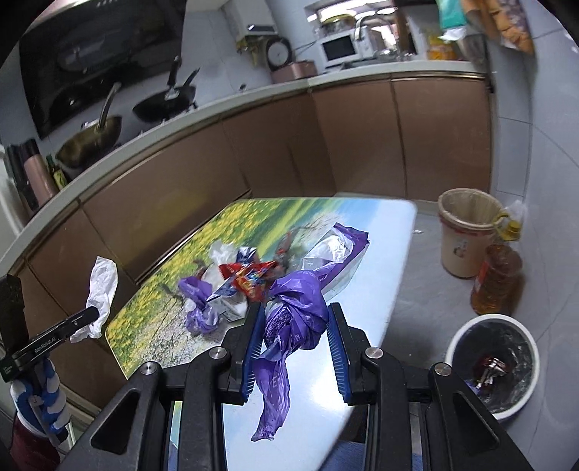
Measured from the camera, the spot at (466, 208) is 732 millimetres away.
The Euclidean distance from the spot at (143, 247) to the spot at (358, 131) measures 1080 millimetres.
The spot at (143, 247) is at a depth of 627 millimetres.
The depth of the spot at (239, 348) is 77 millimetres.
